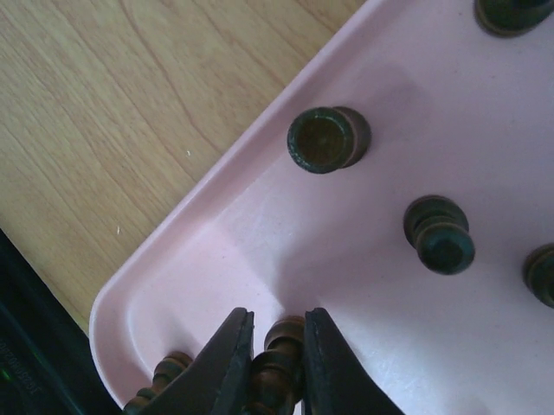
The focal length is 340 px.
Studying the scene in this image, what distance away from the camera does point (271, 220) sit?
0.348ft

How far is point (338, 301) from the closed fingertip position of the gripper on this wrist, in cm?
2.0

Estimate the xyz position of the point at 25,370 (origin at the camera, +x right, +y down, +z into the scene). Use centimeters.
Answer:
(-12.6, 8.2, 16.8)

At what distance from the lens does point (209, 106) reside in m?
0.108

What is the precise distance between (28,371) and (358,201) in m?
0.184

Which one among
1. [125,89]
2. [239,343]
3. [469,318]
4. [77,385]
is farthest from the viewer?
[77,385]

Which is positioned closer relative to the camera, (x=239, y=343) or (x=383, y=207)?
(x=239, y=343)

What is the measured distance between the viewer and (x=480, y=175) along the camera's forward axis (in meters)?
0.085

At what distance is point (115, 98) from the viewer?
12.0cm

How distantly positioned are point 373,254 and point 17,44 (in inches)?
5.96

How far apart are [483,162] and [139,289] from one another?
12.0 cm

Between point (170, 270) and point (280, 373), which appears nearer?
point (280, 373)

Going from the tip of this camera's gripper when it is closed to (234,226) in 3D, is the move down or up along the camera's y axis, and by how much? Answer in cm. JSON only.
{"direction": "up", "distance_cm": 2.7}

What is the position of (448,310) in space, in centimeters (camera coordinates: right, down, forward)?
(4.8, 2.9, 9.4)

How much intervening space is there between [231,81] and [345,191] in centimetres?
4.9

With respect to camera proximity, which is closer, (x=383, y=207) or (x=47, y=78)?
(x=383, y=207)

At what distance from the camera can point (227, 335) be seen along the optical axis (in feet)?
0.232

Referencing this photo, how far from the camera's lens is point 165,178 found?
0.391 feet

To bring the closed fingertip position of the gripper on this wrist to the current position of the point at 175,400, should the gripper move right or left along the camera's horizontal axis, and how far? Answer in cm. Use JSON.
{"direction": "left", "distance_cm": 1.6}

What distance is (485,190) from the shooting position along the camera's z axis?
0.281 feet

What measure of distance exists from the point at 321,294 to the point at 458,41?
0.255 ft

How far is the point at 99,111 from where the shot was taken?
123 mm

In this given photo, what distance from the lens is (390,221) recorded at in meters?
0.095

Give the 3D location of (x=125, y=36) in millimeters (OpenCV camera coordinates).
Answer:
(-51, -58, 113)

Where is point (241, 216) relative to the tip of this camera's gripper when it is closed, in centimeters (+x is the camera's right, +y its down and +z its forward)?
(-1.3, -3.1, 1.4)

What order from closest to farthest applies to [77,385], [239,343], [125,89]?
[239,343] < [125,89] < [77,385]

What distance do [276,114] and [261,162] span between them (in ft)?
0.059
